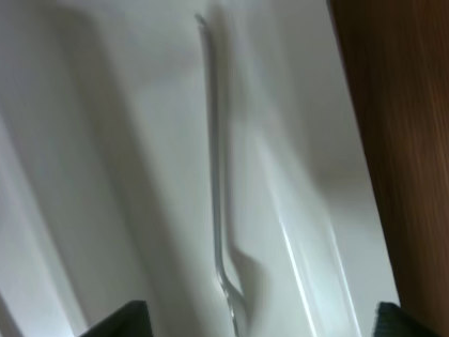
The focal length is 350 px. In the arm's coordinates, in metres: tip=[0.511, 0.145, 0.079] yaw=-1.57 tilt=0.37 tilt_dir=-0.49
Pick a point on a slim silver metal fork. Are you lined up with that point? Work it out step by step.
Slim silver metal fork: at (216, 161)
Going straight down, the gripper lands at: (230, 244)
Gap right in the image ≈ -0.007 m
Gap up in the image ≈ 0.041 m
Image right, in the arm's axes = (cos(yaw), sin(yaw)) = (cos(-1.57), sin(-1.57)) = (0.001, -1.000)
Image up, in the arm's axes = (-sin(yaw), cos(yaw)) = (1.000, 0.001)
Move = gap right × image right + gap up × image up = -0.007 × (0.001, -1.000) + 0.041 × (1.000, 0.001) = (0.041, 0.007) m
Goal = tip + move = (0.511, 0.145) + (0.041, 0.007) = (0.552, 0.152) m
Distance to move = √(0.041² + 0.007²) = 0.042 m
Lined up (within 0.02 m)? 0.042 ≥ 0.02, so no
